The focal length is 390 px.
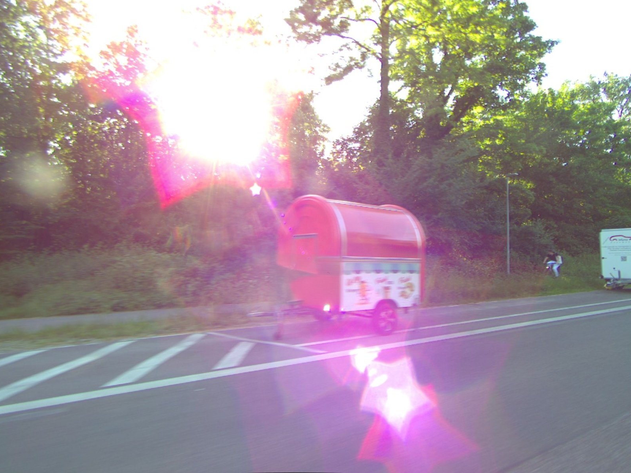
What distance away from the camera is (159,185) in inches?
943

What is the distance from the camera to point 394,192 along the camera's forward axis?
590 inches

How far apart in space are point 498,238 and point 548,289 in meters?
10.4

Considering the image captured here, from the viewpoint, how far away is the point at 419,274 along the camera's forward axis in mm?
7587

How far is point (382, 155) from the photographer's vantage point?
16.7 metres

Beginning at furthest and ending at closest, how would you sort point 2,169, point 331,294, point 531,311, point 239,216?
point 2,169, point 239,216, point 531,311, point 331,294

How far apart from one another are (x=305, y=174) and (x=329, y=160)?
6.78 feet

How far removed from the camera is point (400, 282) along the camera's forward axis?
288 inches

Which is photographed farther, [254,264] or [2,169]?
[2,169]

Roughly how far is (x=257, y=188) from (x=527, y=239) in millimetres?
17369

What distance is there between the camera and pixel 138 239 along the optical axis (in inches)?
873

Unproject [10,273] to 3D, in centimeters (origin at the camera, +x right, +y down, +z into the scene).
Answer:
(-1320, 155, 1618)

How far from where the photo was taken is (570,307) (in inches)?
399

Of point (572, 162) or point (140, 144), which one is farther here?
point (572, 162)

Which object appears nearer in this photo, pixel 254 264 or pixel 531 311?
pixel 531 311

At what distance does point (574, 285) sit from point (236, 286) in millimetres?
13225

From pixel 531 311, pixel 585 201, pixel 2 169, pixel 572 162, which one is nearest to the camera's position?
pixel 531 311

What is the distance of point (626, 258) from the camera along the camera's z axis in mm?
15200

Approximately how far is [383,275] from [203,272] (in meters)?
6.82

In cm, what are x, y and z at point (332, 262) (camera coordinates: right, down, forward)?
(27, 41, 639)

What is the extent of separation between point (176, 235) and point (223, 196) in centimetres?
974

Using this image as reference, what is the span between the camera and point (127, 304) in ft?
33.1

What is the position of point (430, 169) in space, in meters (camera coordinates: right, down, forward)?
(4.53, -2.55, 15.64)
